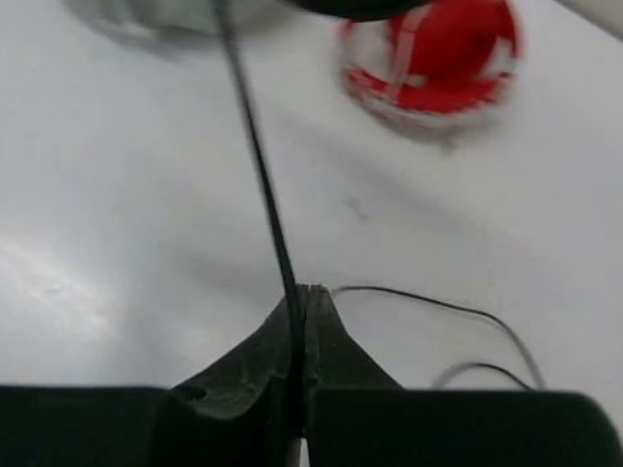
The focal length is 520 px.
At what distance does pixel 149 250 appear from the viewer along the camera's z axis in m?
0.367

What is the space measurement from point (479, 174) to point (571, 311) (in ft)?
0.422

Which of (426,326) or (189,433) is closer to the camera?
(189,433)

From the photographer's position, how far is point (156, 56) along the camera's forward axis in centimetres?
42.0

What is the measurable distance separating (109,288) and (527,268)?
12.12 inches

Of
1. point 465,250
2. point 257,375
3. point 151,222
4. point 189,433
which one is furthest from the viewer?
point 465,250

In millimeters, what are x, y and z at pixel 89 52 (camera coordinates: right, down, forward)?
(-174, -142, 413)

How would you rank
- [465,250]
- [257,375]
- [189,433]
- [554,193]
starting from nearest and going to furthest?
1. [189,433]
2. [257,375]
3. [465,250]
4. [554,193]

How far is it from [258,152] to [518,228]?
0.701 ft

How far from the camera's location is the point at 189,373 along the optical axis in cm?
34.3

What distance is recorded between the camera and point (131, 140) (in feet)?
1.289

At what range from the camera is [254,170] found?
15.67 inches

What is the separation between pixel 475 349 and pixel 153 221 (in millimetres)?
249

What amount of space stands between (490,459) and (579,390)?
403 millimetres

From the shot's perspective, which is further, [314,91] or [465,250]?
[314,91]

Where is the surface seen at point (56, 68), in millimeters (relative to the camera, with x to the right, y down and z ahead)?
(-196, -127, 404)

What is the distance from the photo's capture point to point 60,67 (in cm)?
40.5

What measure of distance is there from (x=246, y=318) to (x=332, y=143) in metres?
0.154

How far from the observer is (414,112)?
0.395m

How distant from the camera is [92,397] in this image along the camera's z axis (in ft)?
0.113

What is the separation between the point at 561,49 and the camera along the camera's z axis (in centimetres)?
48.2

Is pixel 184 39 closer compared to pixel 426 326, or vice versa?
pixel 426 326

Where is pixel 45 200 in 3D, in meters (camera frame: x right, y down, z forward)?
(-0.186, -0.023, 0.369)
